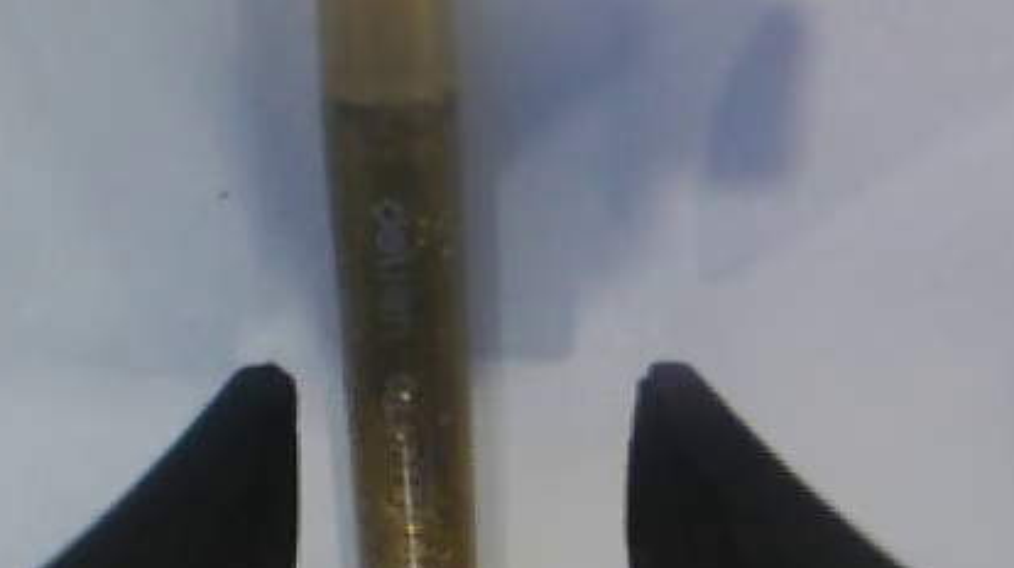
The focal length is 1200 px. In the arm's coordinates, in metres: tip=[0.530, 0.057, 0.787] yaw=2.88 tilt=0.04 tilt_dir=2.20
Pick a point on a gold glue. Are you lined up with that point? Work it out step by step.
Gold glue: at (395, 248)
Spot straight below the gripper: (464, 391)
Error right in the image ≈ -0.007 m
Error up in the image ≈ 0.018 m
Image right, in the arm's axes = (cos(yaw), sin(yaw)) = (cos(2.88), sin(2.88)) = (-0.966, 0.259)
Image up, in the arm's axes = (-sin(yaw), cos(yaw)) = (-0.259, -0.966)
Move = error right * image right + error up * image up = -0.007 * (-0.966, 0.259) + 0.018 * (-0.259, -0.966) = (0.002, -0.019) m
Target = tip + move = (0.530, 0.057) + (0.002, -0.019) = (0.532, 0.038) m
Length of the move = sqrt(0.002^2 + (-0.019)^2) = 0.019 m
Lined up (within 0.02 m)? 0.019 < 0.02, so yes
